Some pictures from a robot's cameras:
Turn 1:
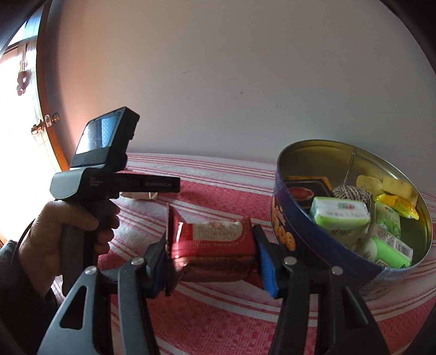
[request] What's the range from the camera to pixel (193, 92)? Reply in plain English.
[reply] Somewhere near 0.31 metres.
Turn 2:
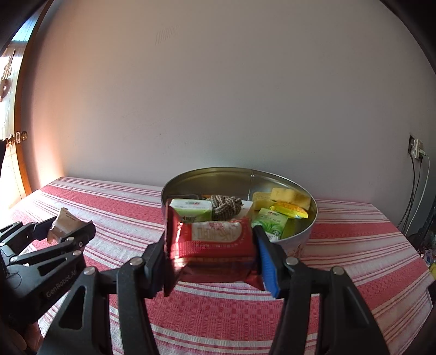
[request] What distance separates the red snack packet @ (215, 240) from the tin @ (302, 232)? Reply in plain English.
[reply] Somewhere around 0.14 metres.
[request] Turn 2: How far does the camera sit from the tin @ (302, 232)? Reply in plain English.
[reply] Roughly 0.18 metres.
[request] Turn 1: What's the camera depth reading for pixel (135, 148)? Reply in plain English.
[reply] Approximately 0.46 metres.
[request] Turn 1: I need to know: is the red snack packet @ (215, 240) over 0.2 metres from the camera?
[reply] No
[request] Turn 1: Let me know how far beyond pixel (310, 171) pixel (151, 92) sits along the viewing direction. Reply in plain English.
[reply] That's about 0.10 metres.
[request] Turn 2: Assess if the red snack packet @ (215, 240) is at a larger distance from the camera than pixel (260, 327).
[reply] No
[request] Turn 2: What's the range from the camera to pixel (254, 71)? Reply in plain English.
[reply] 0.28 metres from the camera.
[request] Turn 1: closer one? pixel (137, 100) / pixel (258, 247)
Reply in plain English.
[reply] Pixel (258, 247), it seems.
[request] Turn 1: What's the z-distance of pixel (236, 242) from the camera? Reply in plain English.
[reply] Roughly 0.10 metres from the viewpoint.
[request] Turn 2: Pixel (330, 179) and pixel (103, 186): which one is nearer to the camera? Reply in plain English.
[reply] Pixel (330, 179) sits closer.
